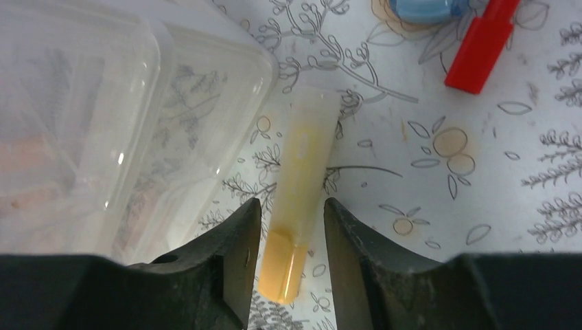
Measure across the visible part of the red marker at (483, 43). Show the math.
Real span ≈ 1.3 cm
Opposite edges: (466, 35), (501, 51)
Apparent span = sqrt((501 - 466)^2 + (51 - 35)^2) = 38 px
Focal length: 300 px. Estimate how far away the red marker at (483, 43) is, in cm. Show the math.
Distance from the camera = focal length * real span / apparent span = 300 * 1.3 / 38 = 10.3 cm
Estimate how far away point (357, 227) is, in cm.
10.0
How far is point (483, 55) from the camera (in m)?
0.101
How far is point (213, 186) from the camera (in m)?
0.192
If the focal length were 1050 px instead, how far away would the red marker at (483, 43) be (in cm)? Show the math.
Distance from the camera = focal length * real span / apparent span = 1050 * 1.3 / 38 = 35.9 cm
